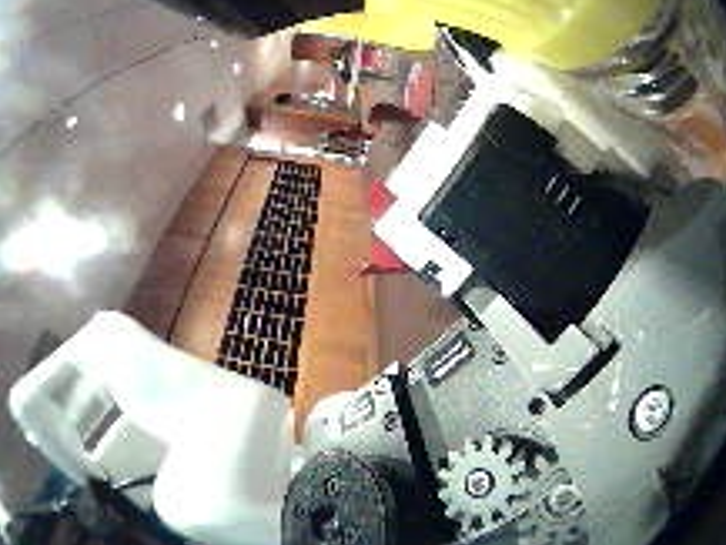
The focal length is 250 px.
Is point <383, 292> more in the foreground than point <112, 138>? No
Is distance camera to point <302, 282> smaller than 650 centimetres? Yes
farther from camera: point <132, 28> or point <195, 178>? Point <195, 178>
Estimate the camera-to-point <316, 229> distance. 345 centimetres
